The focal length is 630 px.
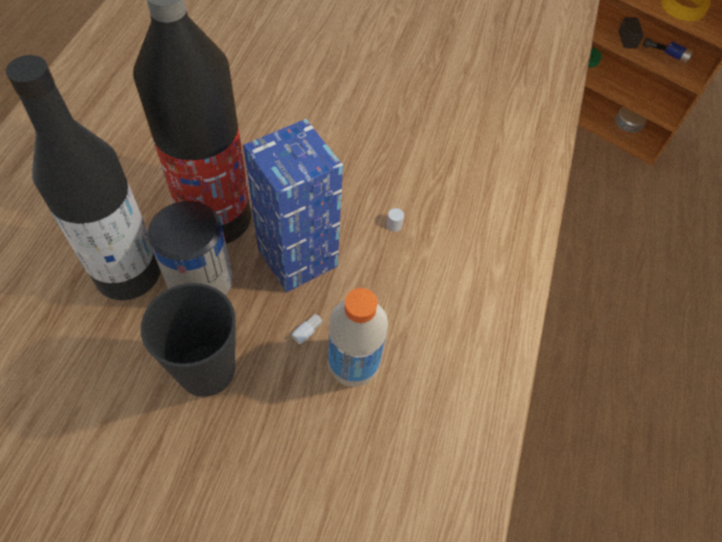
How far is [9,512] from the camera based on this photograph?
23.60 inches

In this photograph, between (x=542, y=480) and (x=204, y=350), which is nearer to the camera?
(x=204, y=350)

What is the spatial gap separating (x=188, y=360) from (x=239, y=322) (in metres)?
0.07

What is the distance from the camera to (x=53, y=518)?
59.9 cm

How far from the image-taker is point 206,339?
0.69 m

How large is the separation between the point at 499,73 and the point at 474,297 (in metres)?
0.39

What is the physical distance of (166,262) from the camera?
64.0 cm

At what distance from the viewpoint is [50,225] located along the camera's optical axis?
0.77 metres

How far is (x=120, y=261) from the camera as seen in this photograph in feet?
2.16

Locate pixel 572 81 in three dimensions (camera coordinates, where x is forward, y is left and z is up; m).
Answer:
(0.955, -0.319, 0.285)

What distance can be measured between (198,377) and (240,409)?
0.08 meters

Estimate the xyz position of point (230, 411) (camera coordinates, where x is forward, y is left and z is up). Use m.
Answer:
(0.662, 0.137, -0.147)

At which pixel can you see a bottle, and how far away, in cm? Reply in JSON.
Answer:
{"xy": [191, 111], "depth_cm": 58.0}

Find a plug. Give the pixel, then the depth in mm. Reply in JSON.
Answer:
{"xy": [307, 329], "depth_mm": 703}

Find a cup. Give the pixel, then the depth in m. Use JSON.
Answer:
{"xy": [192, 336], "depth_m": 0.674}

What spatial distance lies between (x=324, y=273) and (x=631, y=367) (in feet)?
3.41

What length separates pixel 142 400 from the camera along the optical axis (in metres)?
0.66

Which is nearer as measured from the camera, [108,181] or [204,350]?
[108,181]

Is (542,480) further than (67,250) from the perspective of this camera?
Yes

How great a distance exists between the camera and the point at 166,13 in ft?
1.71
